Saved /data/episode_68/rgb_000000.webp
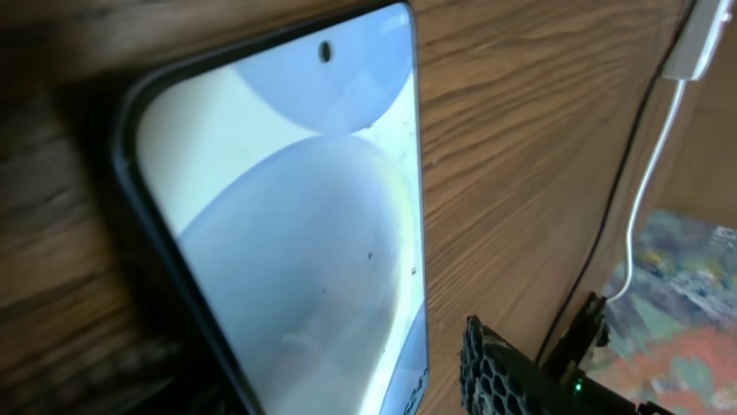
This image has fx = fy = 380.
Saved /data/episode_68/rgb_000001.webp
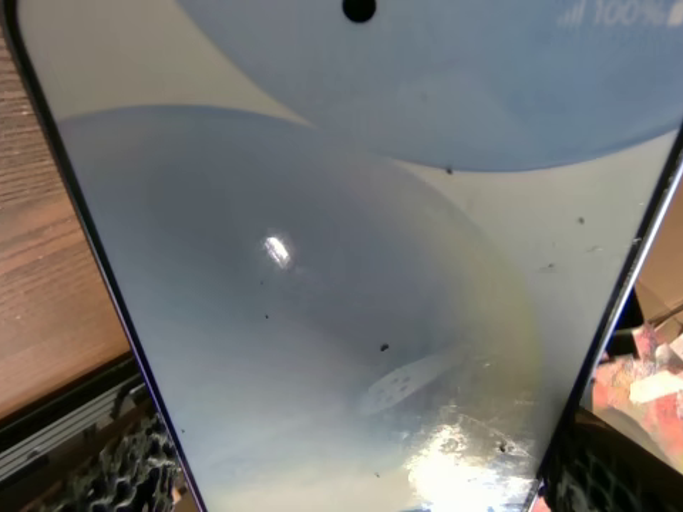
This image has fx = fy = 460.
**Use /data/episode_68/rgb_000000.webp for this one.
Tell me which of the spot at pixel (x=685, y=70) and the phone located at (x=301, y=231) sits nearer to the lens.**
The phone located at (x=301, y=231).

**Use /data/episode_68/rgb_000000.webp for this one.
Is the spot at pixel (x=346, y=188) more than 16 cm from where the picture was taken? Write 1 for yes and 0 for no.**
0

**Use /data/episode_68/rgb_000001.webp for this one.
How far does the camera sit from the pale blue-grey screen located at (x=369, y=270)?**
7 cm.

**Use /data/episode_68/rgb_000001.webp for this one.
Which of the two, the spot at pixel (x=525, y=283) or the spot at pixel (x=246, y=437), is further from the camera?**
The spot at pixel (x=246, y=437).

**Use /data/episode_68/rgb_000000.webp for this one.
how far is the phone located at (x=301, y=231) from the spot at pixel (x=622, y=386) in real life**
128 cm.

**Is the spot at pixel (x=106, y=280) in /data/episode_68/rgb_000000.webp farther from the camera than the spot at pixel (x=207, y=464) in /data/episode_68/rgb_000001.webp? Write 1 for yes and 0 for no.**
0

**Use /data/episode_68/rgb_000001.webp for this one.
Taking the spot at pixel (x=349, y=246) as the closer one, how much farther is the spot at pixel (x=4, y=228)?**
11 cm.

